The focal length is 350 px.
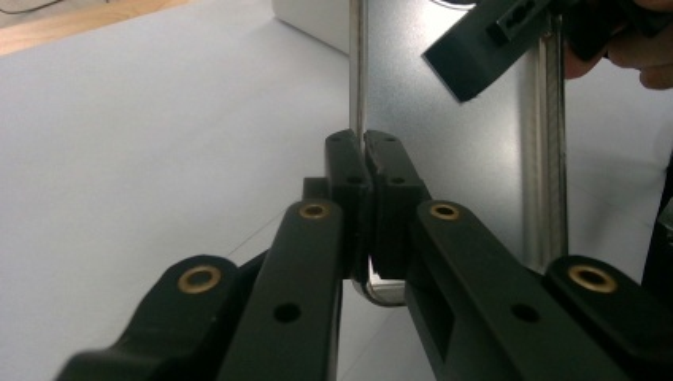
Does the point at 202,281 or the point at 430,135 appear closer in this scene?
the point at 202,281

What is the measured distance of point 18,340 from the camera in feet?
0.536

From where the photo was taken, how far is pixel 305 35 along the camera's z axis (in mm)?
386

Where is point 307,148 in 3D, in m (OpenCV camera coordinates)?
(-0.023, -0.033, 0.268)

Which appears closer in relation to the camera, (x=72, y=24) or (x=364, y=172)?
(x=364, y=172)

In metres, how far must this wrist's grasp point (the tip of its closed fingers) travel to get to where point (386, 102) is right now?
0.062

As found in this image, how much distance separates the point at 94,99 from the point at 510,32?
307 mm

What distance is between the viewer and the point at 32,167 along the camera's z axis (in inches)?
9.02

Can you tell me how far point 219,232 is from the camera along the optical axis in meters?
0.213

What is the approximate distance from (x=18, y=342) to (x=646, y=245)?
379 millimetres

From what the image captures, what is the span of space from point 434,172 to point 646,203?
0.234 m

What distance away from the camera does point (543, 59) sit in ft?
0.537

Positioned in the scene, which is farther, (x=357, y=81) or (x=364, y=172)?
(x=357, y=81)

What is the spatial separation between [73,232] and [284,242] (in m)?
0.197

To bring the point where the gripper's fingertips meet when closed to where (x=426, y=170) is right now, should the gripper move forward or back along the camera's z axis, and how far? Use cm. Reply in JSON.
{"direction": "forward", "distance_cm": 4.1}

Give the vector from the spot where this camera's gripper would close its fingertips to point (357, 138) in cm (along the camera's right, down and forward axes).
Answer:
(0.3, -1.5, 2.0)

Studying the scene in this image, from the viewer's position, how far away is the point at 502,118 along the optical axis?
0.159 meters

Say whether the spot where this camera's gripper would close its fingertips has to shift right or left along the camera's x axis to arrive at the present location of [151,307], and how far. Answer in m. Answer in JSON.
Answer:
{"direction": "left", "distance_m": 0.035}

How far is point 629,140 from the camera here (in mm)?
320

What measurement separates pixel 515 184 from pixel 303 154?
6.08 inches

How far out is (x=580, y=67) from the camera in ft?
0.627

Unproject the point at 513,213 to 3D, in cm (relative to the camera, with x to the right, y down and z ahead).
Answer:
(7.6, 1.0, 14.7)

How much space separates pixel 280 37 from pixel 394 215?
0.349 meters

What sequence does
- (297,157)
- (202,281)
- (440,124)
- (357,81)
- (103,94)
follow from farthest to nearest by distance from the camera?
1. (103,94)
2. (297,157)
3. (440,124)
4. (357,81)
5. (202,281)

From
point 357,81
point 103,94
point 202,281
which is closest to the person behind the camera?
point 202,281

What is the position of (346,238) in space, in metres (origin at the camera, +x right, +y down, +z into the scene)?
(0.003, 0.013, 0.091)

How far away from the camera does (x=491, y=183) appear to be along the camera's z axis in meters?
0.150
